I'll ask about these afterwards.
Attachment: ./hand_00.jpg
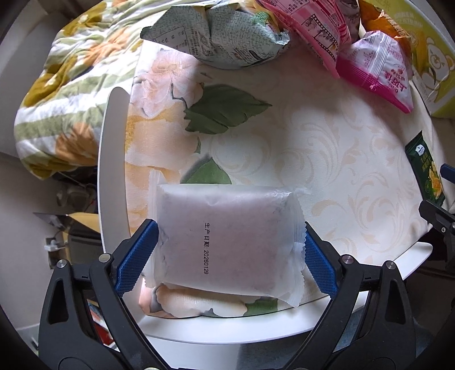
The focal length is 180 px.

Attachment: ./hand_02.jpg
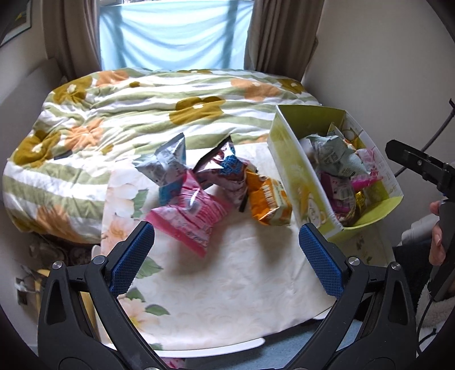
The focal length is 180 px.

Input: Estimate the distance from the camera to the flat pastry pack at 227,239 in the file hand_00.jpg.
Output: approximately 90 mm
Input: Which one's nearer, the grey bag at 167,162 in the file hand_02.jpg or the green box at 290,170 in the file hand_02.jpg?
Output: the grey bag
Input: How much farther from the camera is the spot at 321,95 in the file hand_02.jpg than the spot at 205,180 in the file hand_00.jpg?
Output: 1008 mm
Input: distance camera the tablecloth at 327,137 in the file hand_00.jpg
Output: approximately 125 mm
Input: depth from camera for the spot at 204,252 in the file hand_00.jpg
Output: approximately 91 mm
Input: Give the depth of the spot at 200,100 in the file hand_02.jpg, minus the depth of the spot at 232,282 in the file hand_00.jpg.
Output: 754 mm
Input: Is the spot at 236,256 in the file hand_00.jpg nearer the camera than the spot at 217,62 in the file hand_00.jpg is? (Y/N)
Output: Y
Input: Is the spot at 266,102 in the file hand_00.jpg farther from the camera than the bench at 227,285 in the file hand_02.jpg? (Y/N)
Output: N
